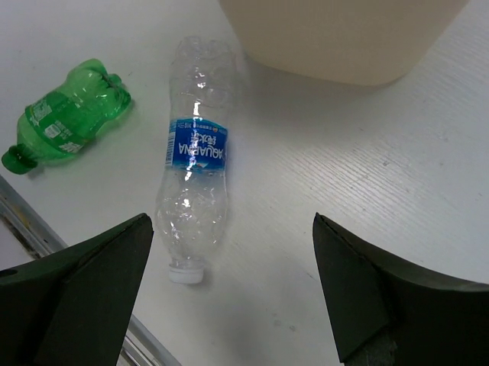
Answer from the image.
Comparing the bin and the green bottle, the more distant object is the green bottle.
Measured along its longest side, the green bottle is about 163 millimetres.
